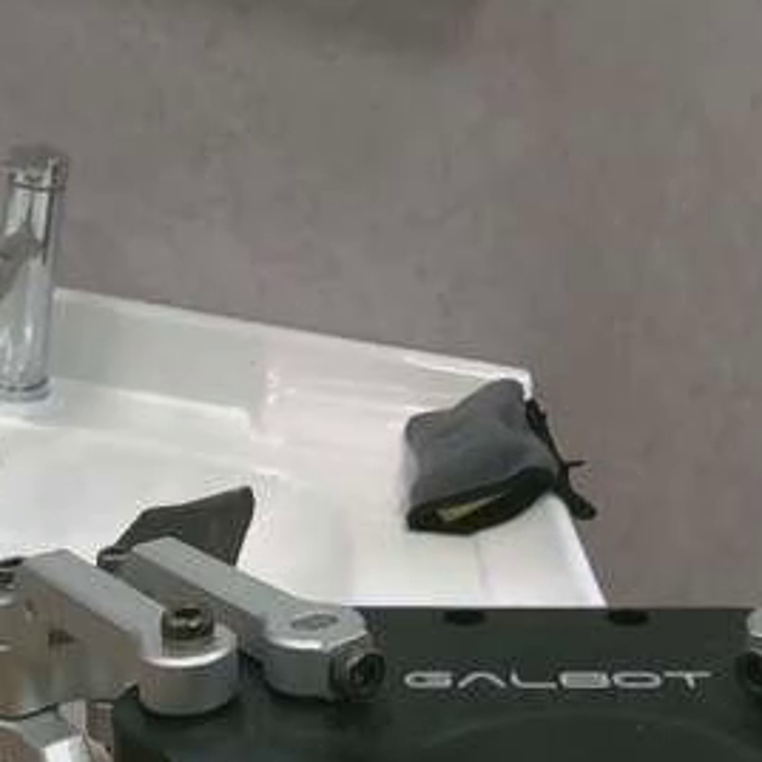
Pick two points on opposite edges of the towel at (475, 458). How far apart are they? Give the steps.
Real size ≈ 10.9 cm
Opposite edges: (404, 468), (556, 447)
Size in pixels = √((556 − 404)² + (468 − 447)²) = 153 px
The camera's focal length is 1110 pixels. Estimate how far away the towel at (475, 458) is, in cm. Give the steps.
Depth = focal length × real size / size in pixels = 1110 × 10.9 / 153 = 79.1 cm
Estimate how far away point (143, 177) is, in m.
0.878
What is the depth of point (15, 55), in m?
0.849
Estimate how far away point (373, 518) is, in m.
0.754
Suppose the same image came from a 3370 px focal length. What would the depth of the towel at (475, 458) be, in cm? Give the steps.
Depth = focal length × real size / size in pixels = 3370 × 10.9 / 153 = 240.1 cm
